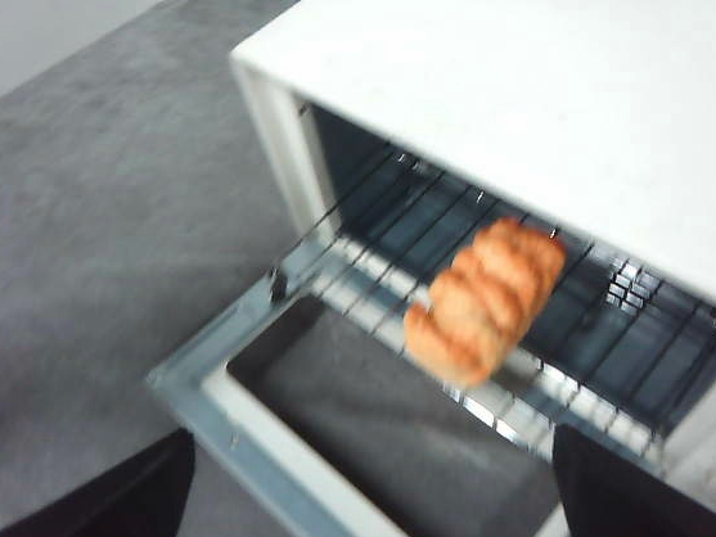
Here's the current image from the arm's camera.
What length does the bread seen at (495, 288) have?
104 millimetres

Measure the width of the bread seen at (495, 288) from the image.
54 millimetres

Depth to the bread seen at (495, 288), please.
310 millimetres

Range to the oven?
383 millimetres

